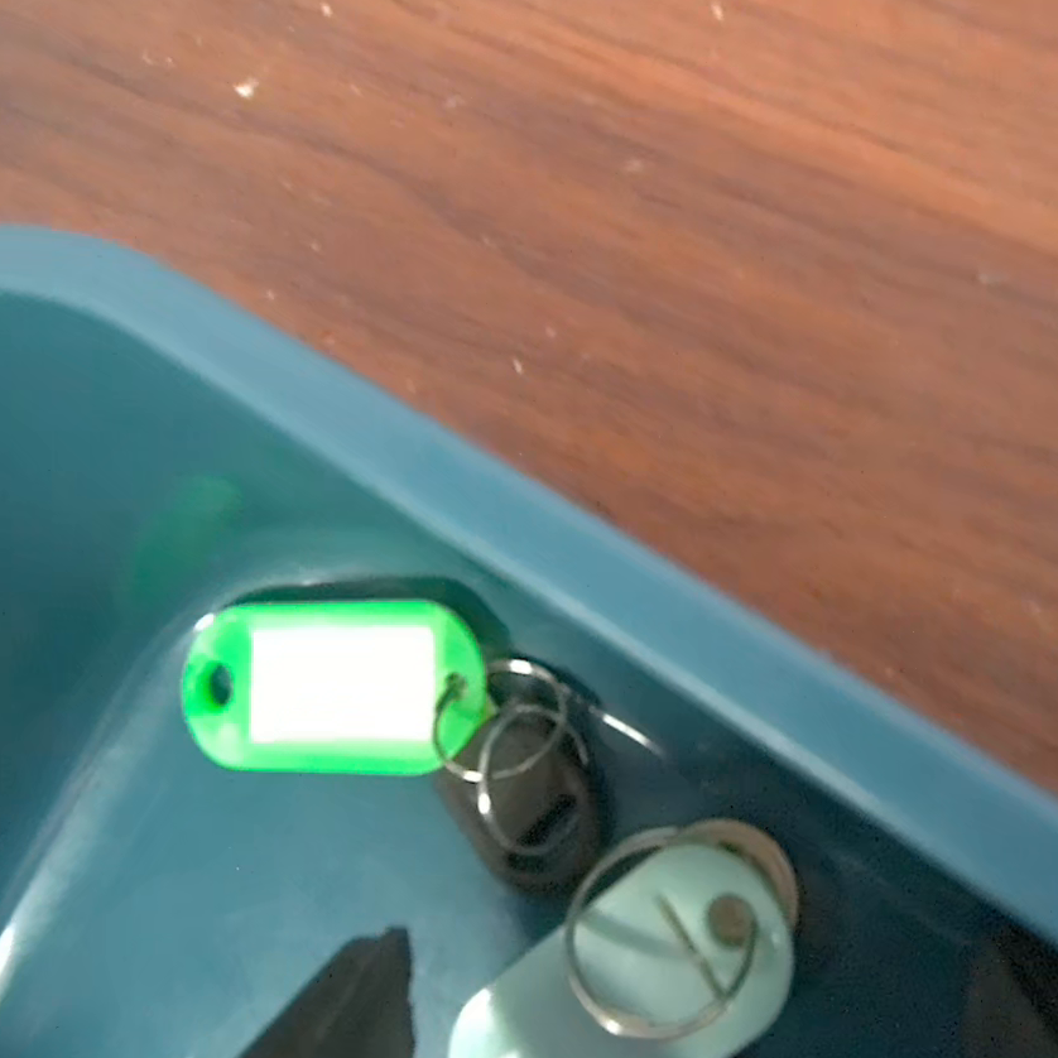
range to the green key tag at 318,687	113 mm
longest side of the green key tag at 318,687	43 mm
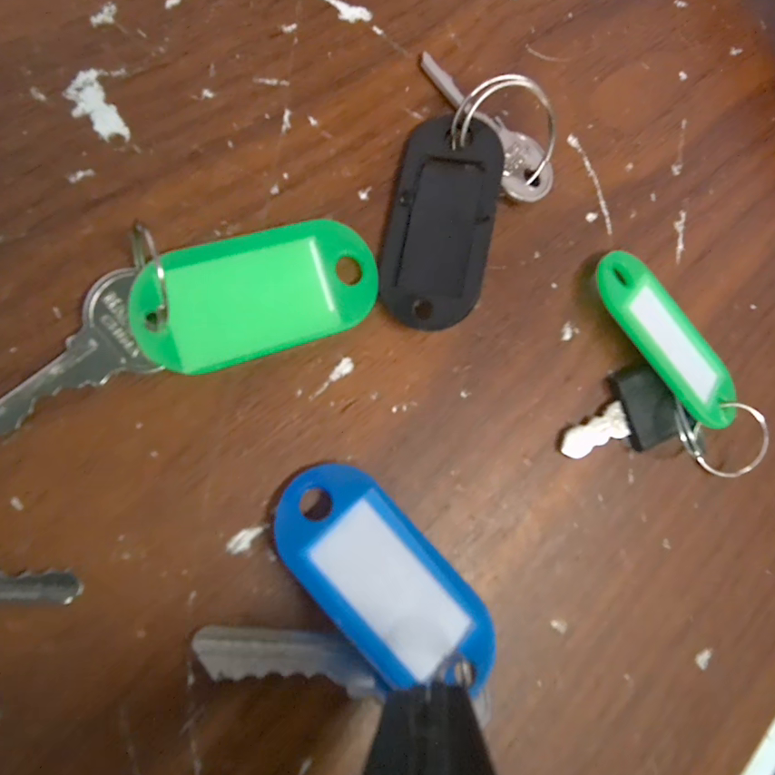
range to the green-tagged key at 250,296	118 mm
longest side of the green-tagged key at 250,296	49 mm
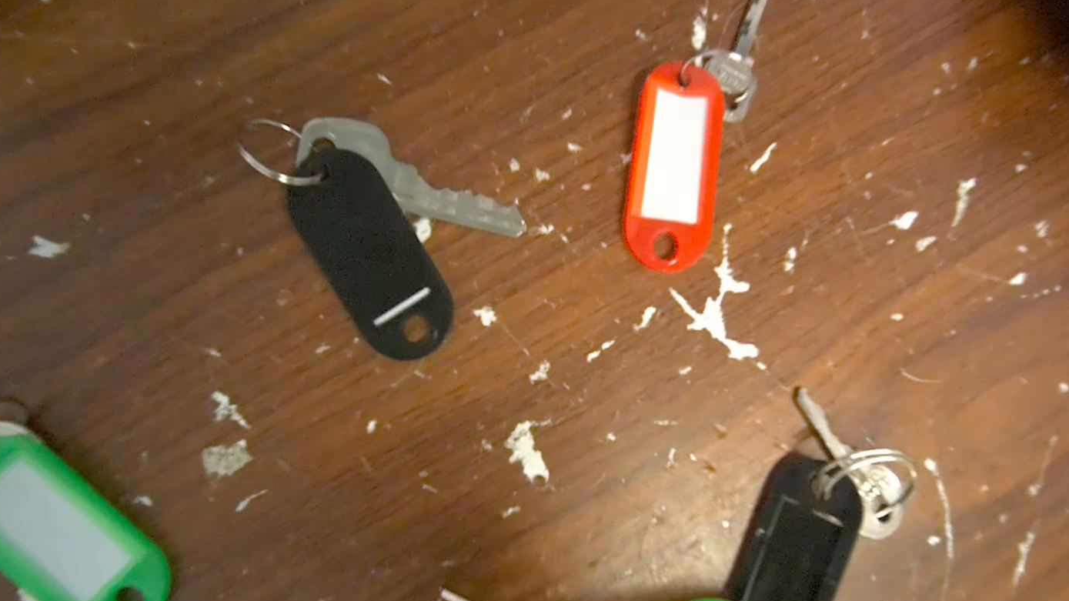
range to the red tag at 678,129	128 mm
